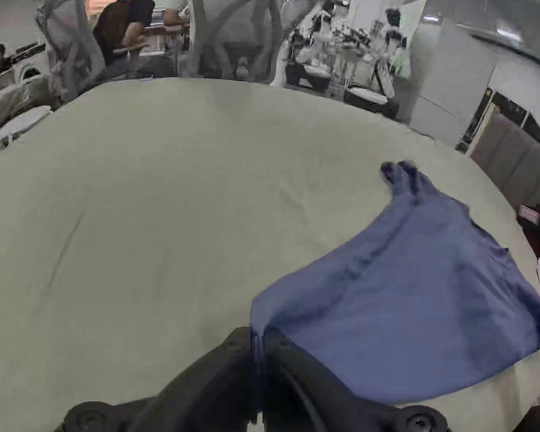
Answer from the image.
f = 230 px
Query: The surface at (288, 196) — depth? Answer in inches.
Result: About 13.1 in.
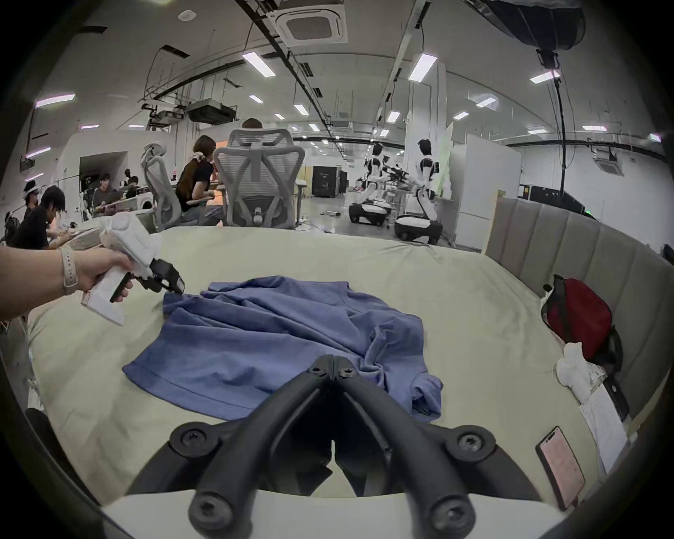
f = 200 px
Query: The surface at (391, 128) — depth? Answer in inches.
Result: About 219.3 in.
